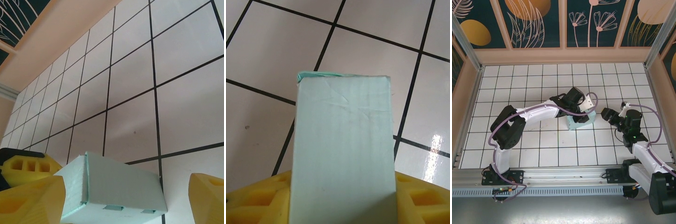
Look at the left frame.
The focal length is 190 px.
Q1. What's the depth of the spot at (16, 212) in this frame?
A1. 62 millimeters.

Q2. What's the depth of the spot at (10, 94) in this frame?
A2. 903 millimeters.

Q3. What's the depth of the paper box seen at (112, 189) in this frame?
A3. 153 millimeters.

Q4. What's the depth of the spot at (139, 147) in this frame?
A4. 251 millimeters.

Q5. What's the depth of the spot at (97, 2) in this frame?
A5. 513 millimeters.

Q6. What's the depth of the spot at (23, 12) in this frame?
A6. 561 millimeters.

